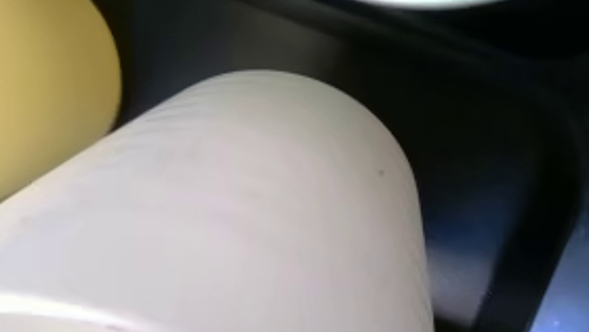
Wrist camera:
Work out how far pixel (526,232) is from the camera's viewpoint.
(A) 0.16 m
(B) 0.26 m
A
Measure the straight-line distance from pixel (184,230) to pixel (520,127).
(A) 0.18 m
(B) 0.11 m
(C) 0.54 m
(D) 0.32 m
B
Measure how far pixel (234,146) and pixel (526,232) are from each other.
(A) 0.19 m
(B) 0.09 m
B
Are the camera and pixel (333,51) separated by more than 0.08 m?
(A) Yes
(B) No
A
